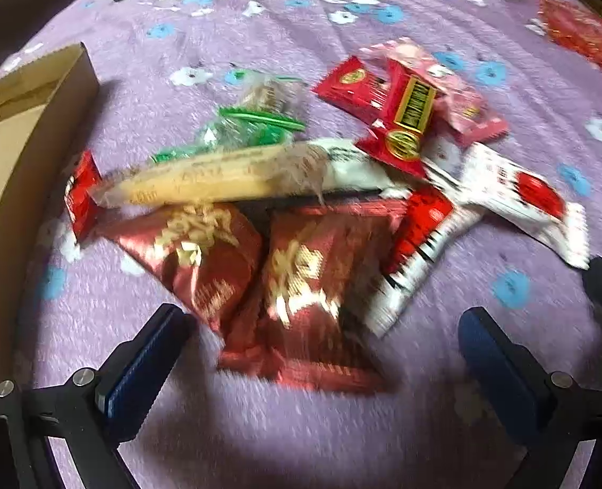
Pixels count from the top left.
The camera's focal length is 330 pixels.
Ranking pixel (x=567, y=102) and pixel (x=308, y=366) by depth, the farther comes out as pixel (x=567, y=102).
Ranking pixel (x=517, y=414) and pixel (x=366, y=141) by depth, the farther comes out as pixel (x=366, y=141).
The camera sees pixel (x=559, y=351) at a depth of 102 mm.
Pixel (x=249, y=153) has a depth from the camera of 115 mm.
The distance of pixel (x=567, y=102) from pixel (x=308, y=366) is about 253 mm.
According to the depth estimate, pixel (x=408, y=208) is 123 mm from the camera.
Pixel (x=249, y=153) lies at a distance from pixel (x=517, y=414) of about 119 mm.
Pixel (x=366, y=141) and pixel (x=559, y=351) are 122 mm apart.
